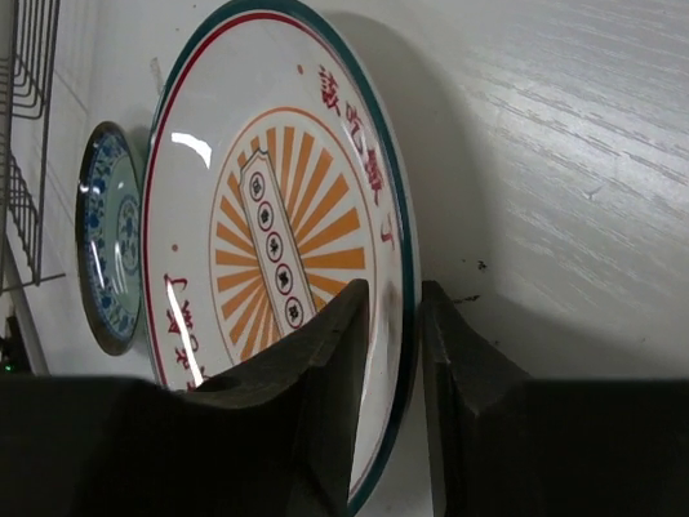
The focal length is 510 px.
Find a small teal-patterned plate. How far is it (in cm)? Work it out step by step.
Pixel: (109, 197)
Endpoints: (109, 123), (109, 353)
Size in pixels = 353 - 123 = 230 px
Real size ~ 15.1 cm
Distance = focal length * real size / size in pixels = 510 * 15.1 / 230 = 33.5 cm
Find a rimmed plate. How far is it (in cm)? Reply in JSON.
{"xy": [275, 200], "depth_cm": 19.7}
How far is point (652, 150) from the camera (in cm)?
10.6
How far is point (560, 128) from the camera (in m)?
0.121
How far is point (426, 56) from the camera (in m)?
0.150
